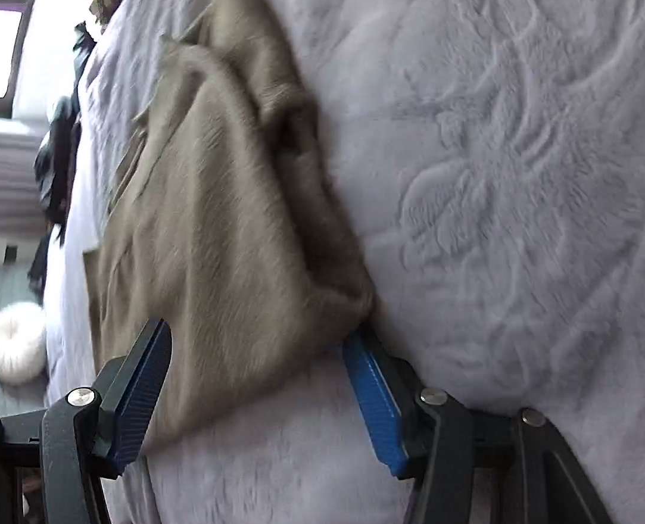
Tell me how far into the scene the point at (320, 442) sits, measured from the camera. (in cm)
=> ~13.0 cm
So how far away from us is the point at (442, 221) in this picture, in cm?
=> ~9.3 cm
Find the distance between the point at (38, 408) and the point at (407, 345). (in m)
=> ~1.648 m
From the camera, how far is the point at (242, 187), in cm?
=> ~14.6 cm
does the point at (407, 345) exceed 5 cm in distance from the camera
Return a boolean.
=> True
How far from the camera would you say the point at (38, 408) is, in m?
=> ~1.093 m
